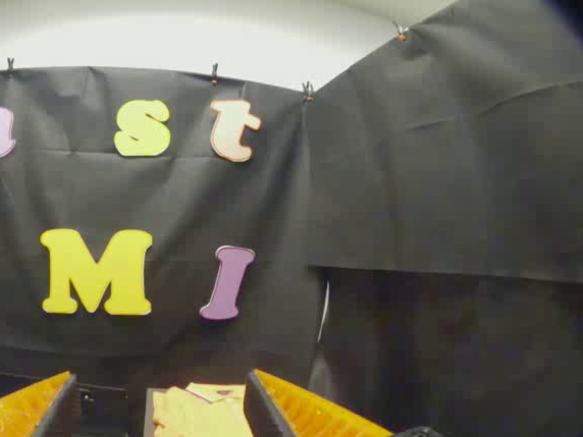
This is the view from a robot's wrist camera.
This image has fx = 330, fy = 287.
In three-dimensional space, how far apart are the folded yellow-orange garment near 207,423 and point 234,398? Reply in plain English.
Point 234,398 lies at a distance from the folded yellow-orange garment near 207,423 of about 13.3 centimetres.
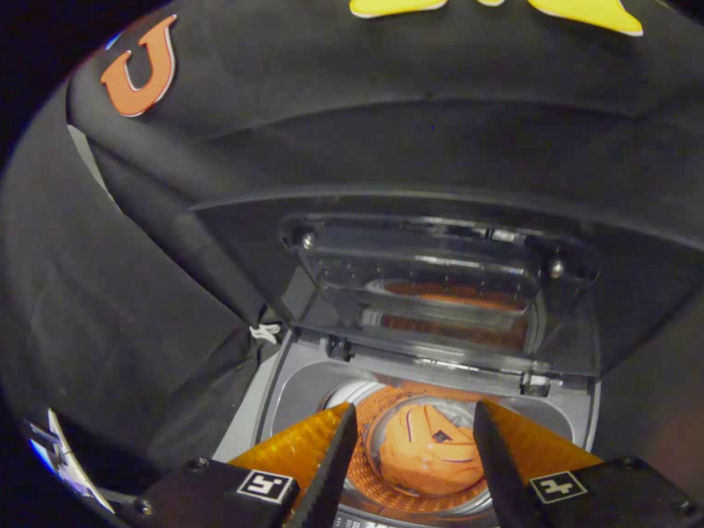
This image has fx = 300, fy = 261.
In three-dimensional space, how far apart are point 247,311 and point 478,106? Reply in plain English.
Point 478,106 lies at a distance from point 247,311 of about 106.4 centimetres.
